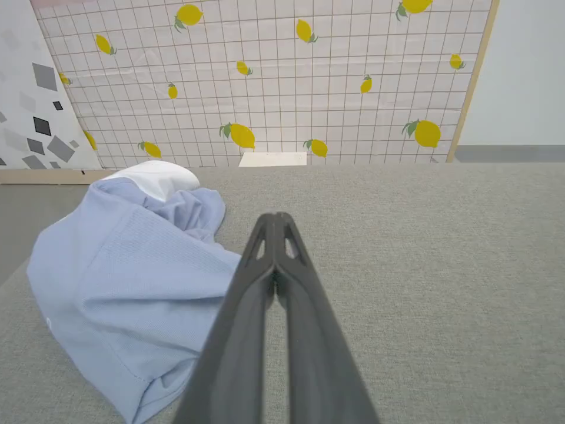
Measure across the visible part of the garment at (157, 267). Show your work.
Physical span: about 19.9 cm
Edges: (67, 353), (223, 206)
Span in pixels = sqrt((223 - 67)^2 + (353 - 206)^2) = 214 px
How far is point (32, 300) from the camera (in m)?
0.285
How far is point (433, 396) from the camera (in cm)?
18.5
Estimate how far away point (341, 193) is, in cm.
38.0
